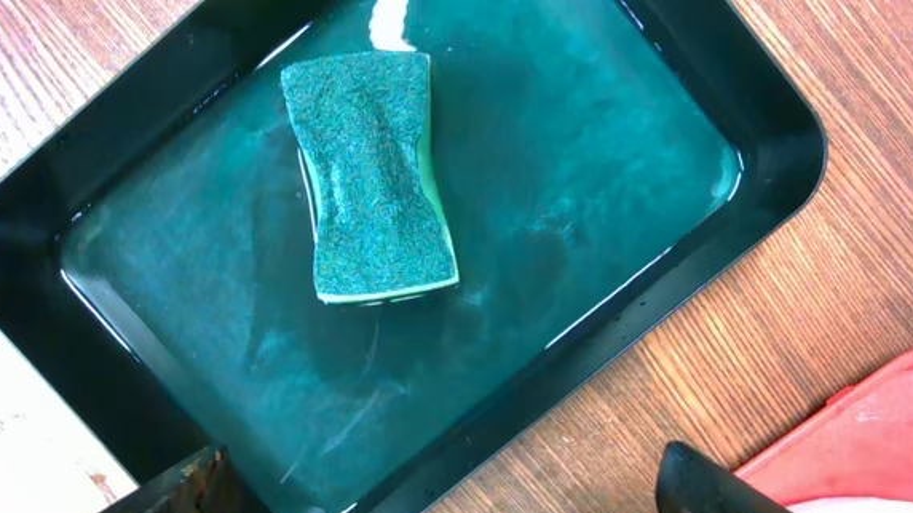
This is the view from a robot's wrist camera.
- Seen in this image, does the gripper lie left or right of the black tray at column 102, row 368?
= right
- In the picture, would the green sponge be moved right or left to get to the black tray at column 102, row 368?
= left
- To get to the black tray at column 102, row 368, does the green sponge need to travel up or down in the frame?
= down
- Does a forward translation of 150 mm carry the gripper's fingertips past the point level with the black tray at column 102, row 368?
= Yes
